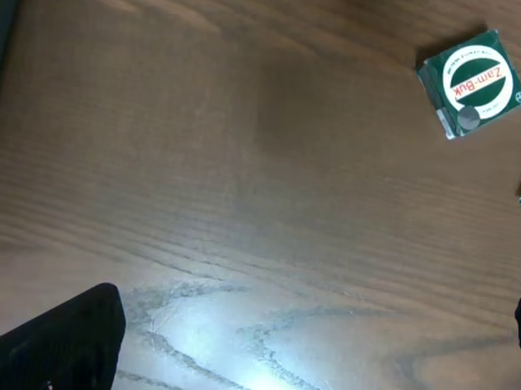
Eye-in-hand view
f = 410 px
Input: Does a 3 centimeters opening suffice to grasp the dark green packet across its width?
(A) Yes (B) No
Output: (B) No
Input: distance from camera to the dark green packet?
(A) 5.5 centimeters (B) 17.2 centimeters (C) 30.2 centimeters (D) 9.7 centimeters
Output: (C) 30.2 centimeters
